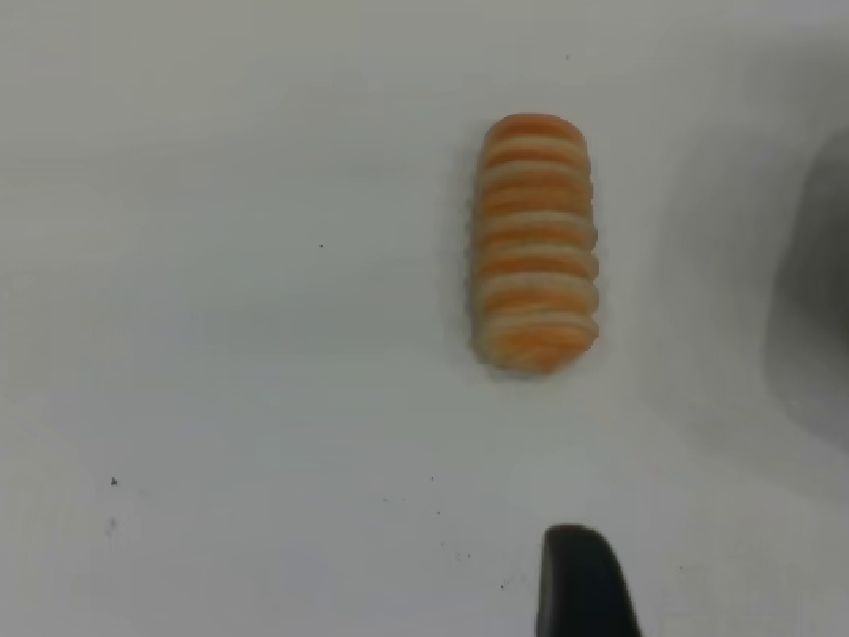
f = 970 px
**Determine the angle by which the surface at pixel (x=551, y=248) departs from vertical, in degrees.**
86

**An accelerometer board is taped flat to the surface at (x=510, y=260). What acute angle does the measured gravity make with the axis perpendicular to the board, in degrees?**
23

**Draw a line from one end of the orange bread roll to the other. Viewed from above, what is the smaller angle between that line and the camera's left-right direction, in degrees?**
89

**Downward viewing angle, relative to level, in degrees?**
64

